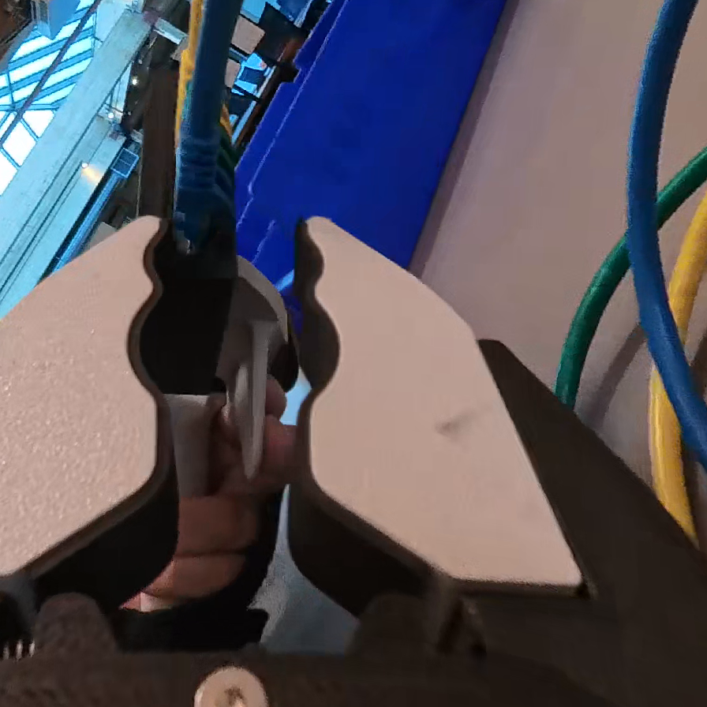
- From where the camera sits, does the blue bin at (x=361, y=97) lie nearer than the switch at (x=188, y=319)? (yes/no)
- no
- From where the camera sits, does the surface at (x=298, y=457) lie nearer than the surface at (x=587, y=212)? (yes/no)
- yes
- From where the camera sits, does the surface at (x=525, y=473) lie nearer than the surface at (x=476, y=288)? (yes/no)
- yes
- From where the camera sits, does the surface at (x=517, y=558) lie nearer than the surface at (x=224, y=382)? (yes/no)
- yes
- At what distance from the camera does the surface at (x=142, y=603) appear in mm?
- 236 millimetres
